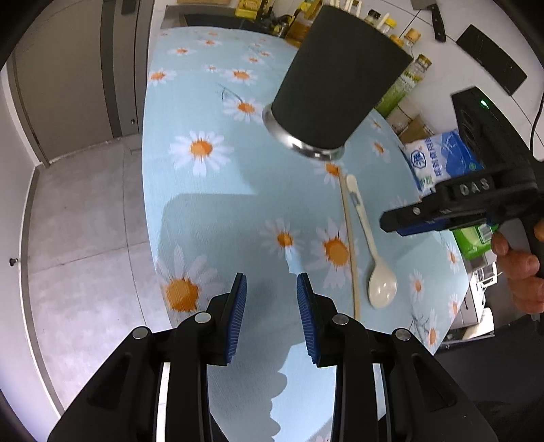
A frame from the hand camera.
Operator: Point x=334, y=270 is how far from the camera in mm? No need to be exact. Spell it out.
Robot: one hundred seventy-seven millimetres
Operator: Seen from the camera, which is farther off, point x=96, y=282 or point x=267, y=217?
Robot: point x=96, y=282
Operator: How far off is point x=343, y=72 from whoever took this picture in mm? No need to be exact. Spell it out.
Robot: one hundred forty-two millimetres
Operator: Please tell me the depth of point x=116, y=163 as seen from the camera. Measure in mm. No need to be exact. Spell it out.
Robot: one thousand sixteen millimetres
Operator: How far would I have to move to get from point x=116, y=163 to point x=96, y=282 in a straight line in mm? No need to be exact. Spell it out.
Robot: seven hundred forty millimetres
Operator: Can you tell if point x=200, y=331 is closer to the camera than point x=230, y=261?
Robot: yep
